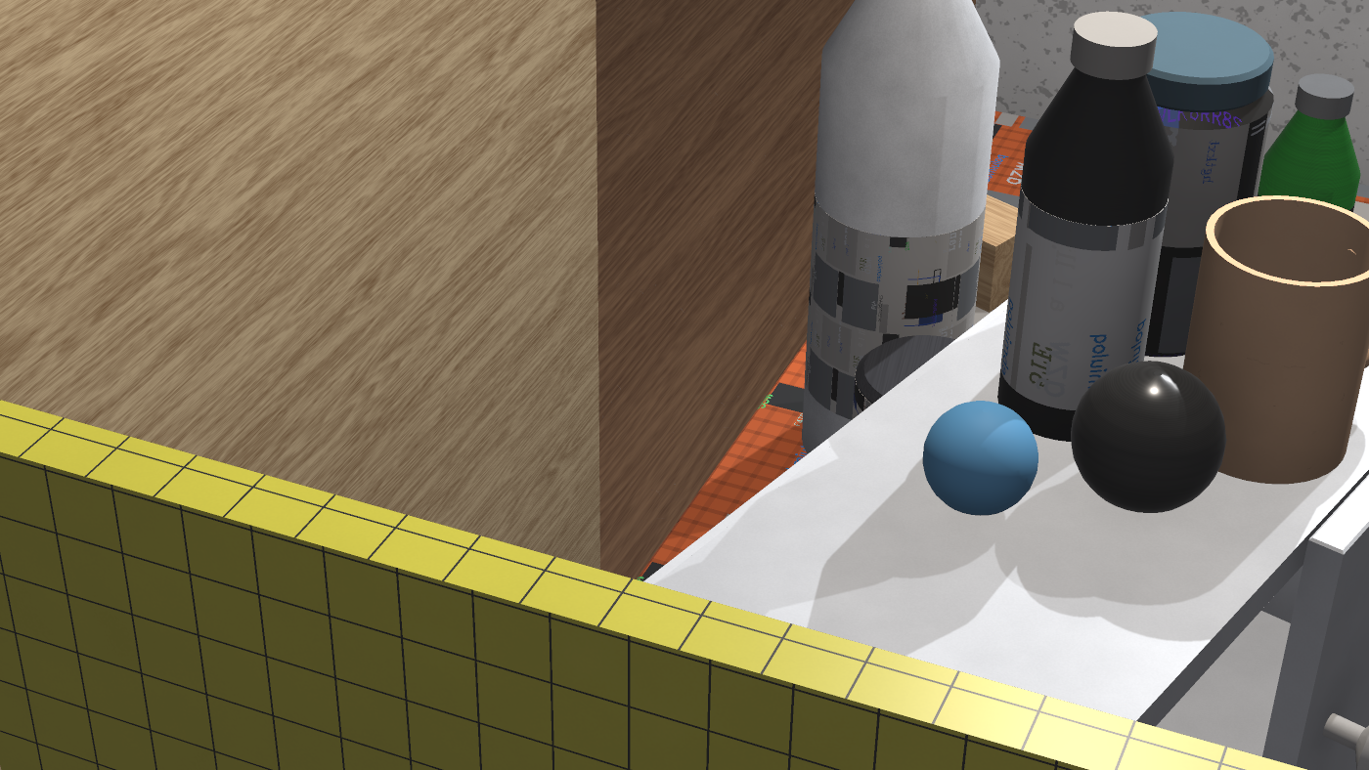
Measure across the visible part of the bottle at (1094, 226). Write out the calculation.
Physical size ≈ 5.4 cm
Opposite edges: (1017, 216), (1162, 236)
Size in the image = sqrt((1162 - 1017)^2 + (236 - 216)^2) = 146 px
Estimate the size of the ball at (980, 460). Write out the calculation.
Physical size ≈ 4.2 cm
Opposite edges: (980, 401), (980, 515)
Size in the image = 515 - 401 = 114 px
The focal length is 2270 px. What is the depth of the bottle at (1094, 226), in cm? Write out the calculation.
Depth = focal length * physical size / size in the image = 2270 * 5.4 / 146 = 84.0 cm
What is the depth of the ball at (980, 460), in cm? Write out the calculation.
Depth = focal length * physical size / size in the image = 2270 * 4.2 / 114 = 83.6 cm
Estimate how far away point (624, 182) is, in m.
3.258
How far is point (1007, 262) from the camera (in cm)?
136.0
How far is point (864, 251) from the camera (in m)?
1.144
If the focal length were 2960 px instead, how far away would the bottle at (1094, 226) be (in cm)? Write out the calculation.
Depth = focal length * physical size / size in the image = 2960 * 5.4 / 146 = 109.5 cm
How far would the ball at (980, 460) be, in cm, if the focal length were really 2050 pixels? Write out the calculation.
Depth = focal length * physical size / size in the image = 2050 * 4.2 / 114 = 75.5 cm
